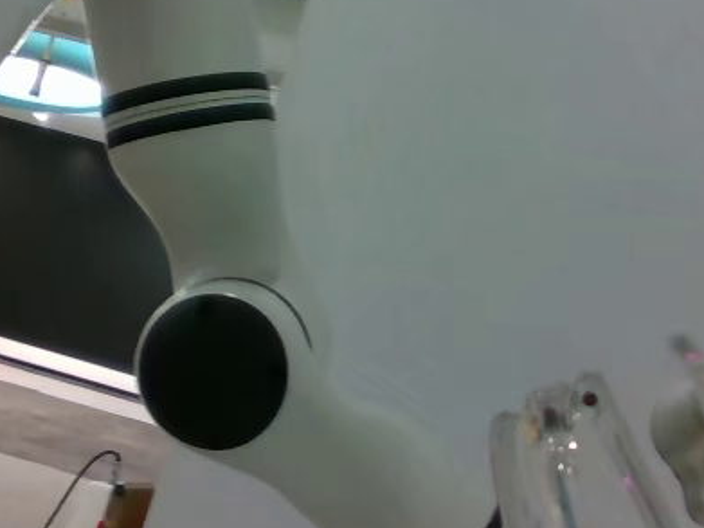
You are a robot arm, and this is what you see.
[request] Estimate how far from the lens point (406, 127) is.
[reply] 804 millimetres
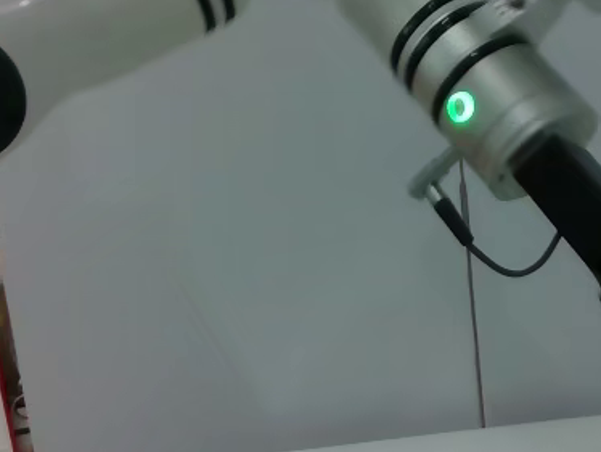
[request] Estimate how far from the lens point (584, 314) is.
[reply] 829 millimetres
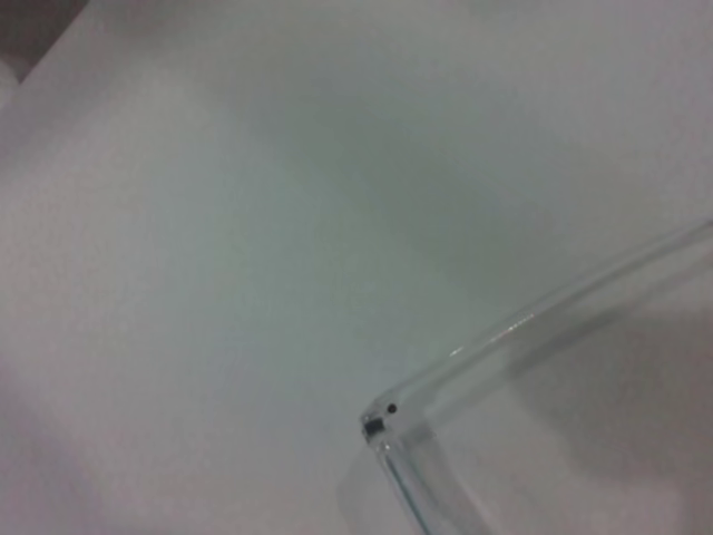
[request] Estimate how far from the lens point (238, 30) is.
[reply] 215 millimetres
